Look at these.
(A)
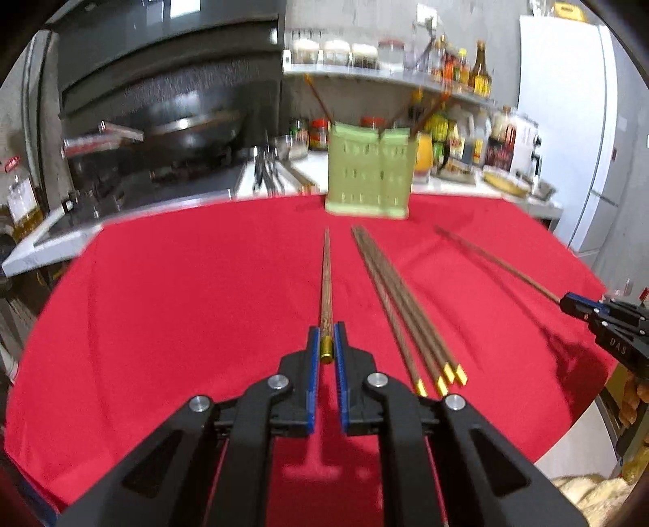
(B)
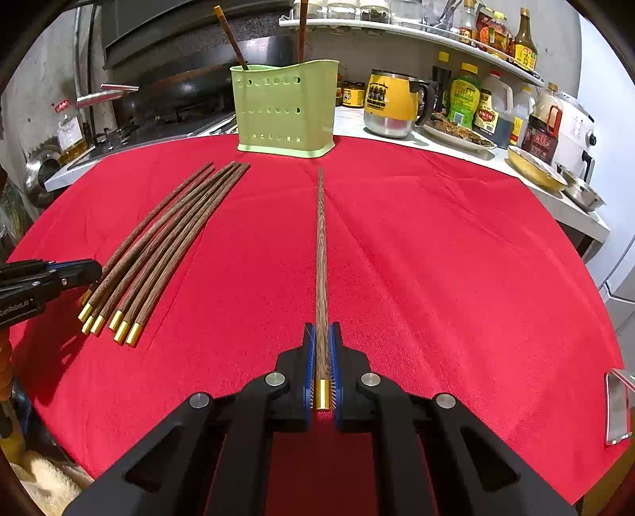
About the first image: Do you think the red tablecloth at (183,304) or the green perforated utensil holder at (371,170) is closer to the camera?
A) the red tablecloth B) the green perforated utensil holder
A

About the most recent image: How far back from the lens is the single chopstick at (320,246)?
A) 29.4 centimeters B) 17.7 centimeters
B

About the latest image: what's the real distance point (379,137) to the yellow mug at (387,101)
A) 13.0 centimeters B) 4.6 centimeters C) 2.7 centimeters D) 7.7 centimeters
D

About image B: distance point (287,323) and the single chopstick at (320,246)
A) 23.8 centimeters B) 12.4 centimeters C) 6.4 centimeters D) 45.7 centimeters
C

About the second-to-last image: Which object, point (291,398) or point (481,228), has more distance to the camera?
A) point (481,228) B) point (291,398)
A

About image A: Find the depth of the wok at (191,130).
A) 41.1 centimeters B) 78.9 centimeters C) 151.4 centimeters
A

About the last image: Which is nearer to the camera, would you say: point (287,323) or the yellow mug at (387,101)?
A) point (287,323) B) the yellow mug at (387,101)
A

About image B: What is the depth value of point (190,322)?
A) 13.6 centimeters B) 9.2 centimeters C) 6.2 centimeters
A

